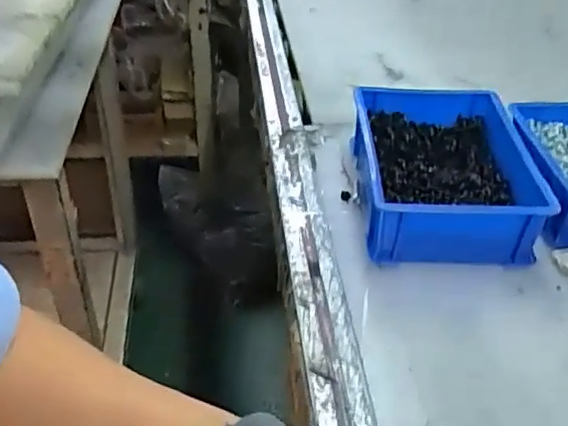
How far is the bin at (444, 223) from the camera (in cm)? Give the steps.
Endpoints: (357, 195), (554, 195)
Real span ≈ 18.4 cm
Span in pixels = 554 - 357 = 197 px
Focal length ≈ 620 px
Depth = focal length · real span / span in pixels = 620 · 18.4 / 197 = 57.9 cm
